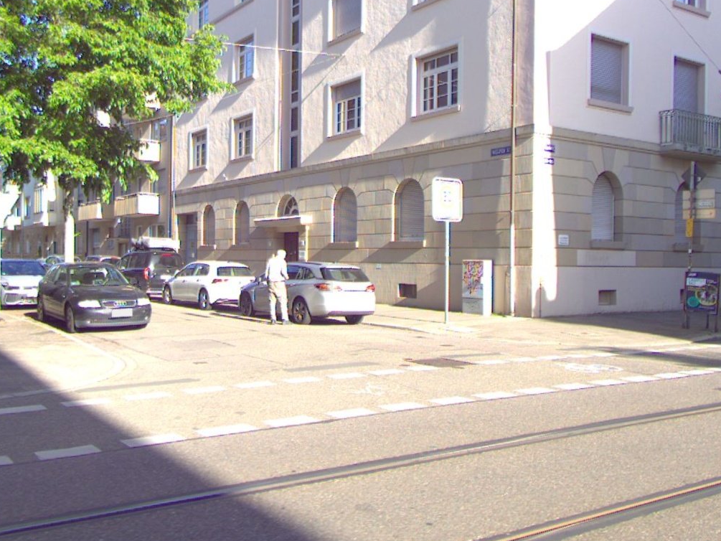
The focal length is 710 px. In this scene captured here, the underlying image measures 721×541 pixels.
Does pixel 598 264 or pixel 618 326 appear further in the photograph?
pixel 598 264

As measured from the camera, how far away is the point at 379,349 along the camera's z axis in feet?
37.4

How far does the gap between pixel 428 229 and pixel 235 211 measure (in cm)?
1215

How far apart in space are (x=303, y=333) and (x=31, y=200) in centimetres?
4990

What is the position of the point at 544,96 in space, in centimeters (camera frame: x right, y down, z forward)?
(461, -429, 1899)

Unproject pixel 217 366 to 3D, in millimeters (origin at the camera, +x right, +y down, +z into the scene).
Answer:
(-1953, 1256, 9501)

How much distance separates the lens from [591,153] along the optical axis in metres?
20.3

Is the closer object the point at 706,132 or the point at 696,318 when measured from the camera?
the point at 696,318

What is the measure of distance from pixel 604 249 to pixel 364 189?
7348 millimetres

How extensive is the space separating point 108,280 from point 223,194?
16995 mm

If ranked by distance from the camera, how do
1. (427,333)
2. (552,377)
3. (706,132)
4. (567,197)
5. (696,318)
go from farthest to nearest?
(706,132) > (567,197) > (696,318) > (427,333) > (552,377)

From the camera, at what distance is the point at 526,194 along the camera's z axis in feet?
61.4

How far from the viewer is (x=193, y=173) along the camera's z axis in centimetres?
3355

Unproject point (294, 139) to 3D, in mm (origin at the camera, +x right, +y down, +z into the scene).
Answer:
(-2574, -4846, 27024)

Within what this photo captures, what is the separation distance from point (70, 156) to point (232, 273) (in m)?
6.64

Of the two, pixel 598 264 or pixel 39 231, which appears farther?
pixel 39 231

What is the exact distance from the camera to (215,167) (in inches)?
1254

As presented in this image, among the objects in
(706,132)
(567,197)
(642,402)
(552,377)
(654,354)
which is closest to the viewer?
(642,402)

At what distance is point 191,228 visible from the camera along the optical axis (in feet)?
115

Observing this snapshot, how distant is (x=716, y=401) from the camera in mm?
8196

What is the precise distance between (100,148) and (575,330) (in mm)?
12421

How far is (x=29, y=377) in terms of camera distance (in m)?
8.25

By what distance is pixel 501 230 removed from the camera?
19.3 m
